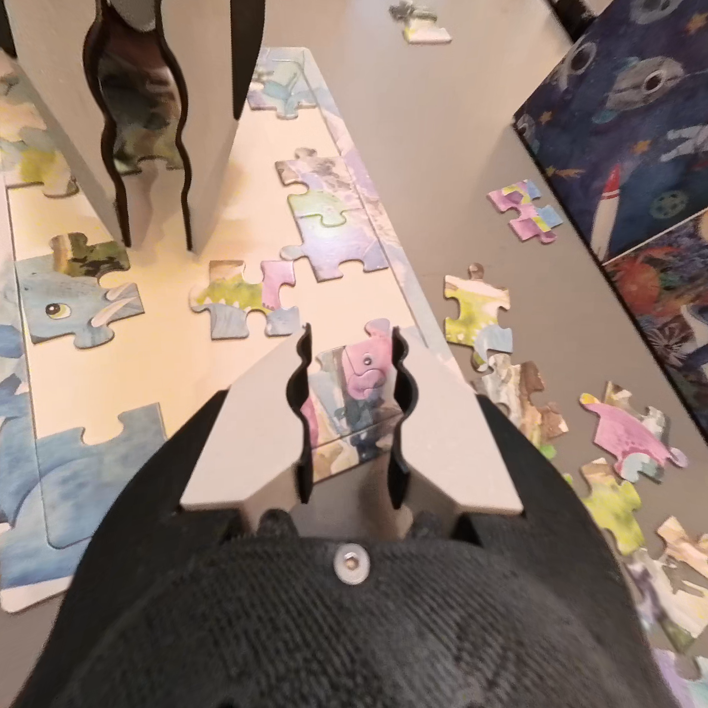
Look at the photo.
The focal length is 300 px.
**Distance from camera: which is greater, pixel 572,609 or pixel 188,393?**
Pixel 188,393.

**Measure pixel 86,19 to pixel 11,577, straight line. [cm]**
20.3 centimeters.

**Between pixel 188,393 and pixel 572,609, how far is it? [cm]**
15.1 centimeters.

